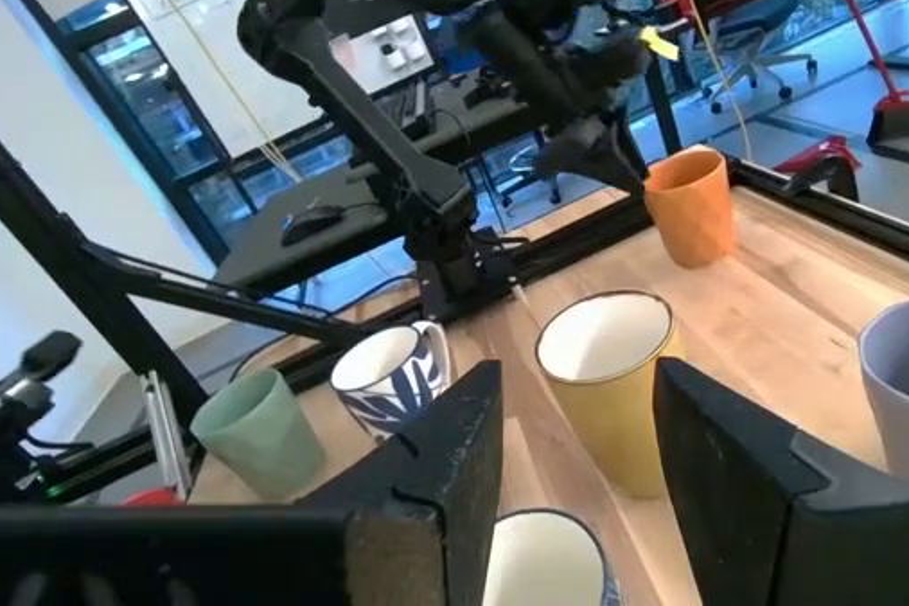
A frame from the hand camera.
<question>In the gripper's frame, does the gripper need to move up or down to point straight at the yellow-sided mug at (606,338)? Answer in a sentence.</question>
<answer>It's down.</answer>
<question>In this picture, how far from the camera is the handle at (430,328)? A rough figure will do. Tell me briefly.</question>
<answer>About 53 cm.</answer>
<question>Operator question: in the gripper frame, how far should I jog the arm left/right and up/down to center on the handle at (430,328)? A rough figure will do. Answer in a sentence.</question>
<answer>It's 10 cm left and 17 cm down in the gripper's frame.</answer>
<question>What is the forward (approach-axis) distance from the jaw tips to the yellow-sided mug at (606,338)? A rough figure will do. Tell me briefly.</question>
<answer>The yellow-sided mug: 27 cm.</answer>
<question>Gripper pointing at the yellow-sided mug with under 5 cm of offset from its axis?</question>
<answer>Nope</answer>
